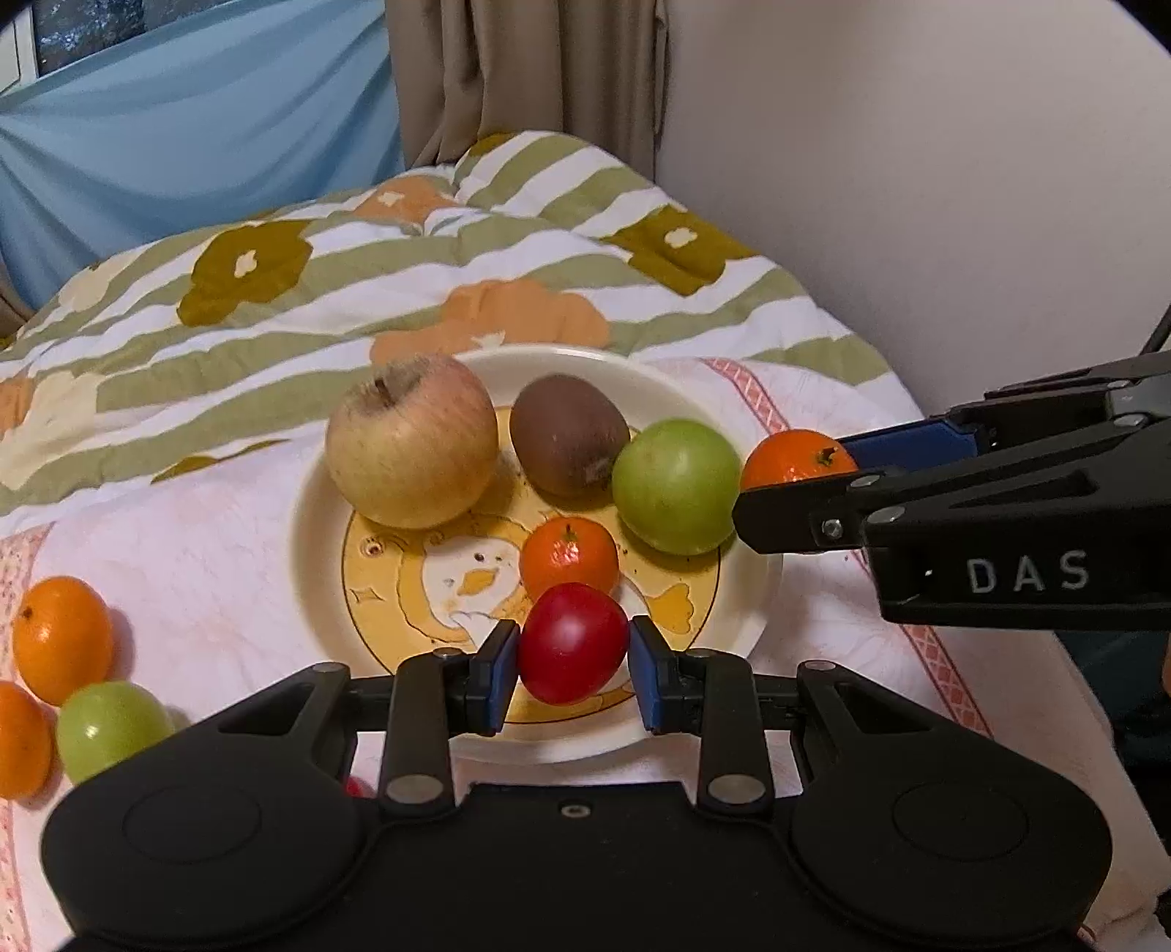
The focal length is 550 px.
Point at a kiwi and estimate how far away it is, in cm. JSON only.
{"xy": [569, 434], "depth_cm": 22.3}
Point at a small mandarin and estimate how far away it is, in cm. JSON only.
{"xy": [569, 555], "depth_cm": 19.1}
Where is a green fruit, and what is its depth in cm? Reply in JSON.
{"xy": [675, 485], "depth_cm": 19.4}
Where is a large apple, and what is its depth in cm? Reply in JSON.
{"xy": [412, 441], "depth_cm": 18.7}
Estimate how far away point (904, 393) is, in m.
0.55
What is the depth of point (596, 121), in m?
1.09
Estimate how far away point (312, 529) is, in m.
0.21
